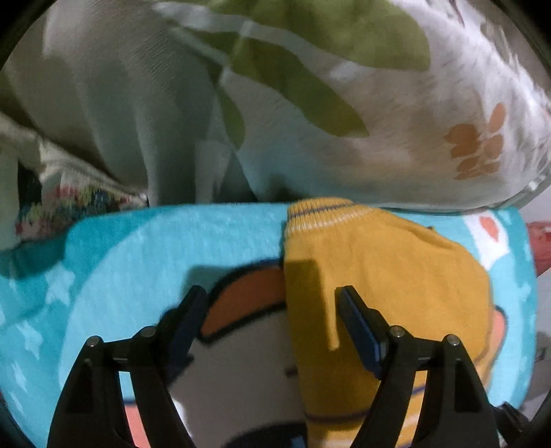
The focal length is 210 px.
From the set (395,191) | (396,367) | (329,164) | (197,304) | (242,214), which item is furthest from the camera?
(242,214)

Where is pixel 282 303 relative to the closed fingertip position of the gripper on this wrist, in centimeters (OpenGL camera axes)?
(0.7, -1.8, -1.5)

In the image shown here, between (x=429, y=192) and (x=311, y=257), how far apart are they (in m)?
0.119

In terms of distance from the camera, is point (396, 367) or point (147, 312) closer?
point (396, 367)

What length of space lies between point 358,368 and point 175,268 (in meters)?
0.144

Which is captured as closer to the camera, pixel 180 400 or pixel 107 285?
pixel 180 400

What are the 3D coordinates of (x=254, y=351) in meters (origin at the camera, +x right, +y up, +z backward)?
(-0.013, -0.085, -0.131)

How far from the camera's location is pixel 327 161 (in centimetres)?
11.9

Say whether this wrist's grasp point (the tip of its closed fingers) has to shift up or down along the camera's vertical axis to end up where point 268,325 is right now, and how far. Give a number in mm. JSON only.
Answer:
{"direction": "down", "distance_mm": 33}

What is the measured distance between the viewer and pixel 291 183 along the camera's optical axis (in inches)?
5.92

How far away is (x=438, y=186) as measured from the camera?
0.129 metres

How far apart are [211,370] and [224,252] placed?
91mm

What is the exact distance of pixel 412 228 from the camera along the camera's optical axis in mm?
143

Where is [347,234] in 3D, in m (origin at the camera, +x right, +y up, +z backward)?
(0.049, -0.003, -0.133)

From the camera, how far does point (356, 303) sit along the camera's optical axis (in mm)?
92

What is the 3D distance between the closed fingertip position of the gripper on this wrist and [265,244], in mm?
43

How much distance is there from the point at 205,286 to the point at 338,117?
14.0 centimetres

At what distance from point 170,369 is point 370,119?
0.133 m

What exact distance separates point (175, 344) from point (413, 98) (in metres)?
0.143

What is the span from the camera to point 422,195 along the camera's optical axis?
0.145 m

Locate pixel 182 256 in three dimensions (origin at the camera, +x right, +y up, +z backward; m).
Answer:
(-0.072, -0.022, -0.157)

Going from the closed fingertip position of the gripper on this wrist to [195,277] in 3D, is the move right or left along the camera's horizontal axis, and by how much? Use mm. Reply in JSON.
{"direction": "left", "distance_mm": 59}

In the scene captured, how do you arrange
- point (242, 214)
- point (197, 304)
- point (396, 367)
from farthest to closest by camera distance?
point (242, 214)
point (197, 304)
point (396, 367)

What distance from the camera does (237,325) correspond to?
0.138 m

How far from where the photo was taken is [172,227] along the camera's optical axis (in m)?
0.166

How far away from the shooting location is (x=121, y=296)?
0.137 metres
